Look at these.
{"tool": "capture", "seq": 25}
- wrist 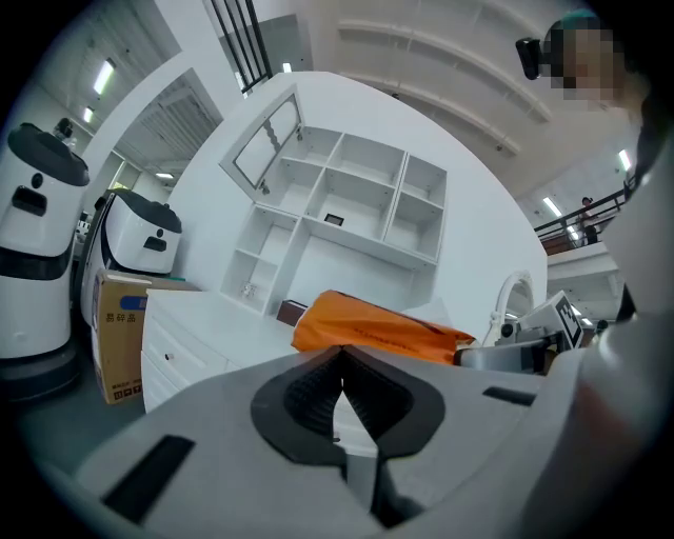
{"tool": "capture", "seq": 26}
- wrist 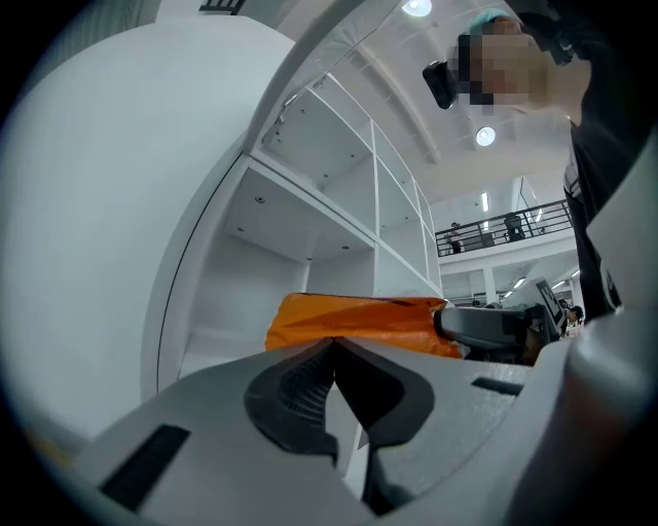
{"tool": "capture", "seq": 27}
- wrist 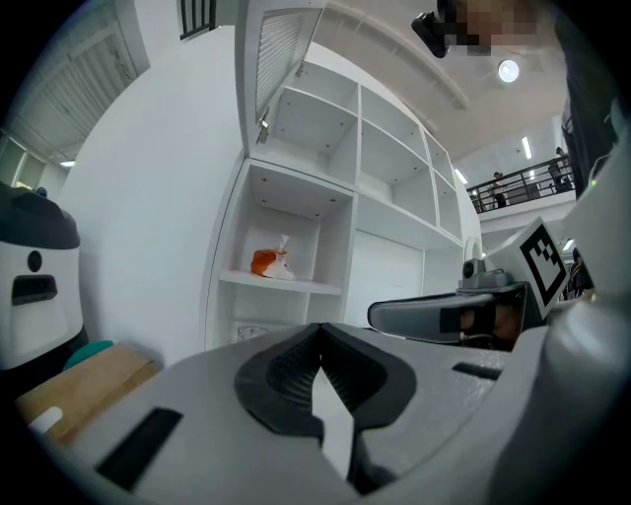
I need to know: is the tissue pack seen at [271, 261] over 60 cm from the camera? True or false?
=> False.
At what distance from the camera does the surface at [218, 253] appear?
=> 24.6 cm.
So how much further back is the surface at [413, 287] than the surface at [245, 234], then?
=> 30.6 cm.
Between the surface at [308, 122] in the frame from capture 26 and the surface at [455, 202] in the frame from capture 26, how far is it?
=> 536.8 cm.
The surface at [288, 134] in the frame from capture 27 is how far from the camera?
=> 52.8 cm.
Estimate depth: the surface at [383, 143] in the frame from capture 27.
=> 49.7 cm.
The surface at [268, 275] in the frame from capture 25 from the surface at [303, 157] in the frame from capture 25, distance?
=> 88.7 cm.
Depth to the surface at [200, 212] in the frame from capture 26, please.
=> 11.4 cm.
